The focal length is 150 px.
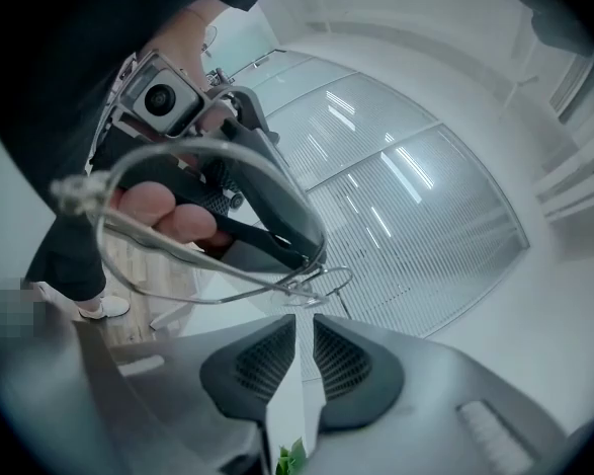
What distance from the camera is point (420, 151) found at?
2.361ft

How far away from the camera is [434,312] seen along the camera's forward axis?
0.549 meters

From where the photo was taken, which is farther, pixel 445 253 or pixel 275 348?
pixel 445 253

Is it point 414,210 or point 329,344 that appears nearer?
point 329,344

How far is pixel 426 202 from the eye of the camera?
664 mm

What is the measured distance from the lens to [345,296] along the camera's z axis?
72.3 cm

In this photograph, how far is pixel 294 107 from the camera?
1198 millimetres

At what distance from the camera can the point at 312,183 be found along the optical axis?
92.5 cm

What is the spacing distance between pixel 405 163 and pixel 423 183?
166 millimetres

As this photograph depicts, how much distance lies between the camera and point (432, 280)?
586mm

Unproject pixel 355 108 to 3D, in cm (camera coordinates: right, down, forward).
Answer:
(45.7, -103.4, 95.9)

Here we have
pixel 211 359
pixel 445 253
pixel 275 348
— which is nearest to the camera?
pixel 211 359

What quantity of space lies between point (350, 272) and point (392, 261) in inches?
8.62

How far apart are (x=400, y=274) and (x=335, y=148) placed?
0.873 metres

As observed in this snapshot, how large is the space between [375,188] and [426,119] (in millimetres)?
789

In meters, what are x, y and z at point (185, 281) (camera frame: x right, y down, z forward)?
(-0.893, 0.344, 1.053)

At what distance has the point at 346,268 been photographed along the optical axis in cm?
73.2

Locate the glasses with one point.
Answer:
(297, 284)
